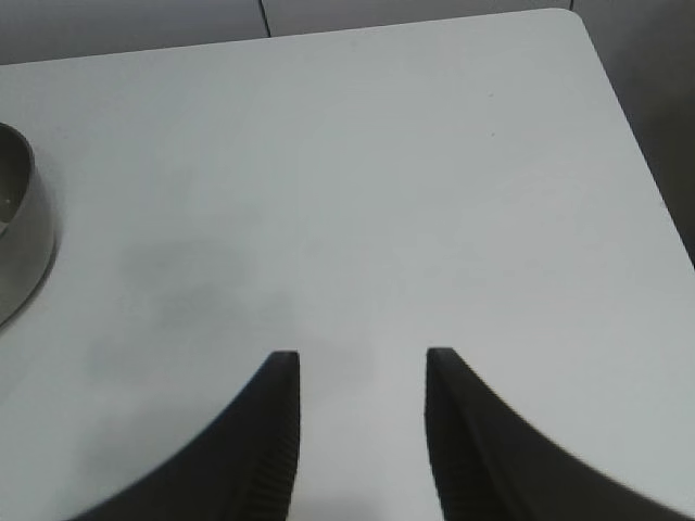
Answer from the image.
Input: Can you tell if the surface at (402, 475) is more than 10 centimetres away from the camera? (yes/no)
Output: yes
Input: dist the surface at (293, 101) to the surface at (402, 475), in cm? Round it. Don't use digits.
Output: thirty-four centimetres
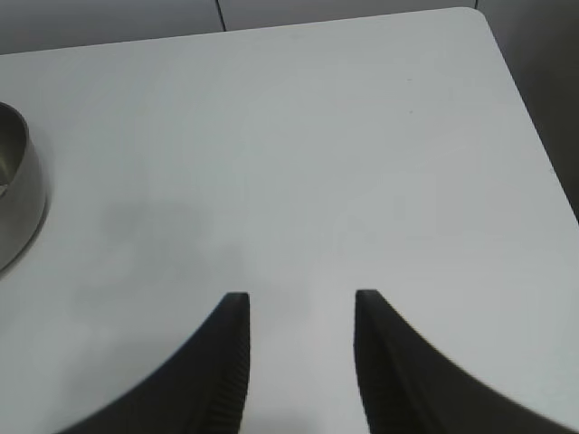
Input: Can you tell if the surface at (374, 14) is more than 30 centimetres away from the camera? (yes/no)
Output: yes
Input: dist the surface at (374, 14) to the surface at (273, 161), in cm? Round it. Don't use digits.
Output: thirty-one centimetres
